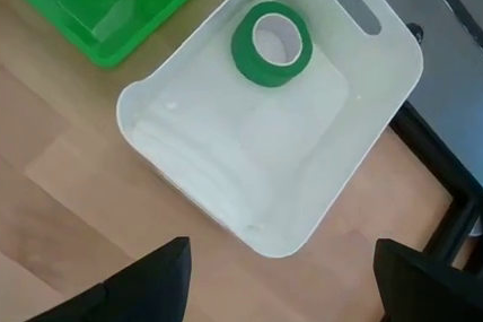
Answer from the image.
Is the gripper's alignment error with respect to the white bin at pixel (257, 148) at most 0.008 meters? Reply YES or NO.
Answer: NO
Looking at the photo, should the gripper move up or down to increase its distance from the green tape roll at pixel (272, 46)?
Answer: down
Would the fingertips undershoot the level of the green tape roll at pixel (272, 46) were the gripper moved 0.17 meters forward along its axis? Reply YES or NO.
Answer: YES
